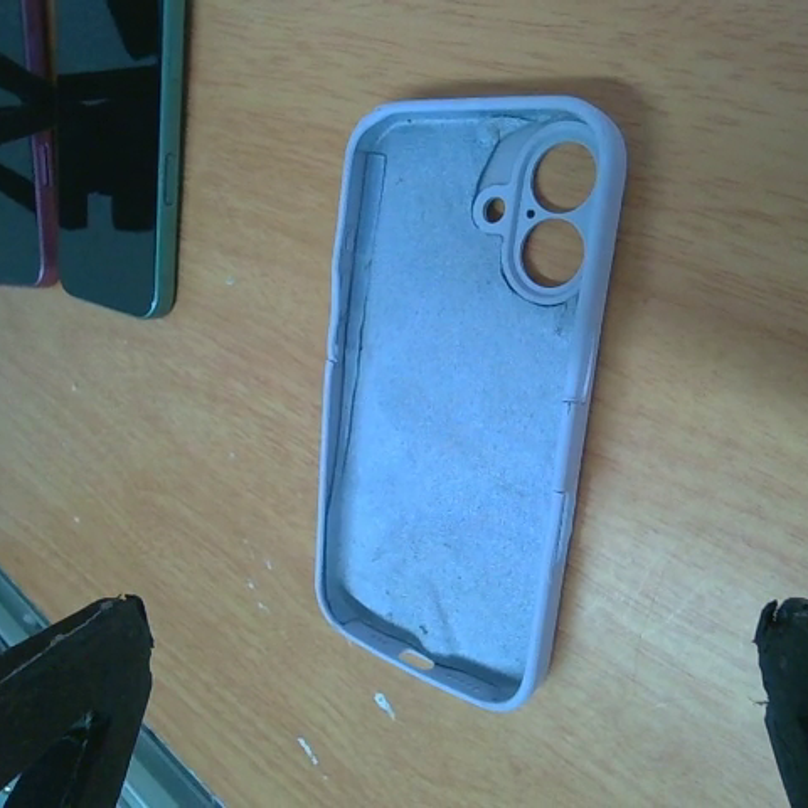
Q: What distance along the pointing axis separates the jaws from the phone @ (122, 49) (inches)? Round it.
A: 7
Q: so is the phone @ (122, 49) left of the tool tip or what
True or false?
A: True
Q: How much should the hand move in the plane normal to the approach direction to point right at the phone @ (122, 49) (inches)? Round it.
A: 5 left, 3 up
